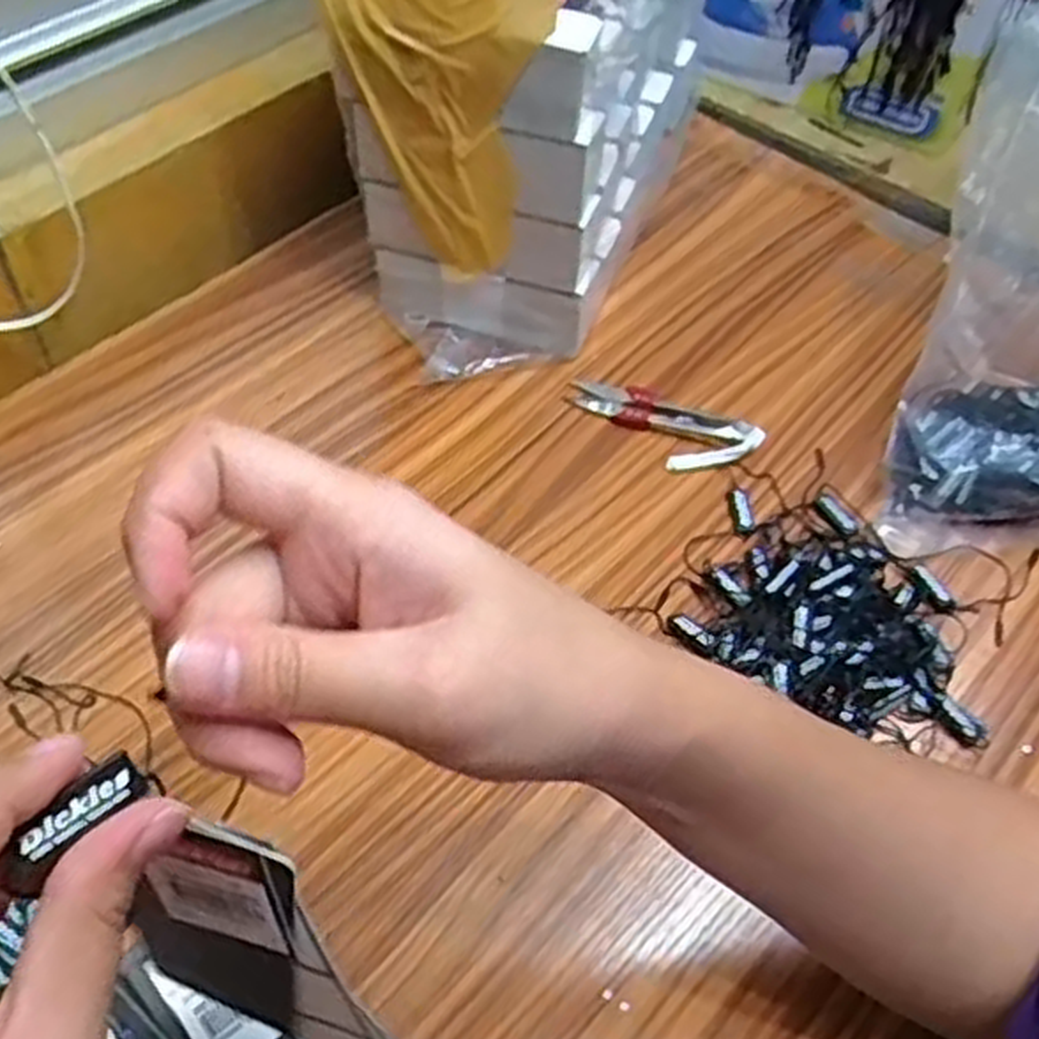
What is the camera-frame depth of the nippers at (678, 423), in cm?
57.3
